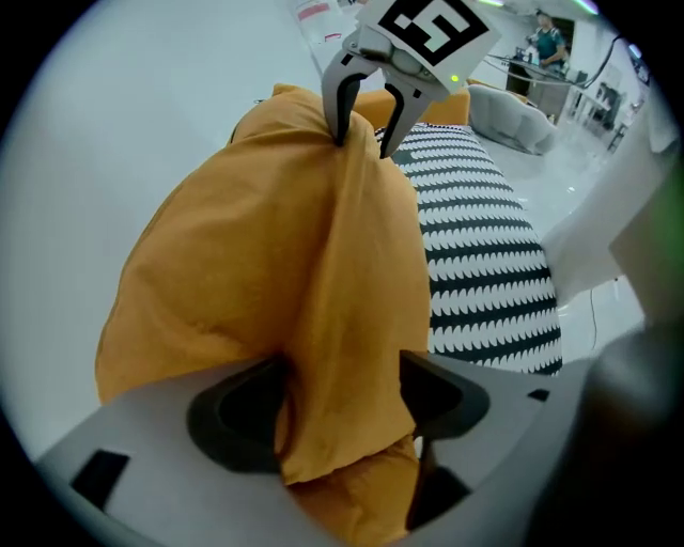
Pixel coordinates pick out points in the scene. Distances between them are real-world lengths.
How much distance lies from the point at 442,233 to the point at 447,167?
0.244 metres

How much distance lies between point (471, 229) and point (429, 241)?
11.8 centimetres

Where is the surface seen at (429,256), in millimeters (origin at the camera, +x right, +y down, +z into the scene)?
(191, -38, 334)

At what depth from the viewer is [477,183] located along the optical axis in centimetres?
34.5

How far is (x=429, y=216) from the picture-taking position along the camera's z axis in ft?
1.182

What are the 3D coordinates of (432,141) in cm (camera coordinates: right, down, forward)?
(31.1, -46.6, 42.8)

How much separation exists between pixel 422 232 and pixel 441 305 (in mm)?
173

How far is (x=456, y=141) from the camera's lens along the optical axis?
403 mm

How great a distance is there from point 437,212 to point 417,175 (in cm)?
13.9

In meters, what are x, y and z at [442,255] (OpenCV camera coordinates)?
(0.221, -0.041, 0.325)

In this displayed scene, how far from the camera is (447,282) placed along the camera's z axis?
307 millimetres

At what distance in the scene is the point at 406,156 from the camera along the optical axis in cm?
43.1

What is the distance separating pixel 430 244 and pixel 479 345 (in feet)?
0.798

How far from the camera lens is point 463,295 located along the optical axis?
29.0cm

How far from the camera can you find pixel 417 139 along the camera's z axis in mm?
444

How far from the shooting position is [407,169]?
0.414 m

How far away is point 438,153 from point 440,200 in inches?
8.37

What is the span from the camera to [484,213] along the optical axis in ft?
1.046

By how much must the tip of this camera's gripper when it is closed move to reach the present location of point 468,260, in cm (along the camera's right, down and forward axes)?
(26.9, -8.5, 19.5)
